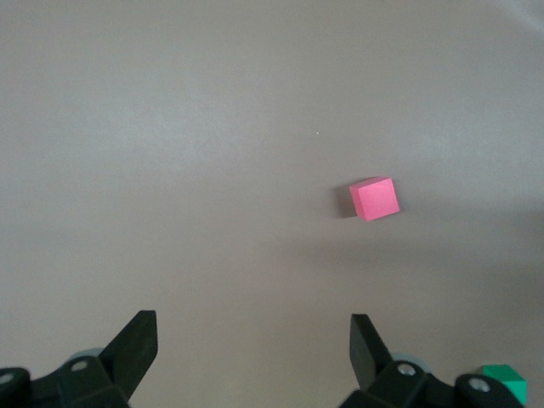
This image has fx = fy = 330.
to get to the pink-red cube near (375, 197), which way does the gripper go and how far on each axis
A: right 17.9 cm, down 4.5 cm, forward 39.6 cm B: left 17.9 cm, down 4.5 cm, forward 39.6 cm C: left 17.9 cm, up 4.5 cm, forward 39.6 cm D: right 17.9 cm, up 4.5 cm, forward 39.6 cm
D
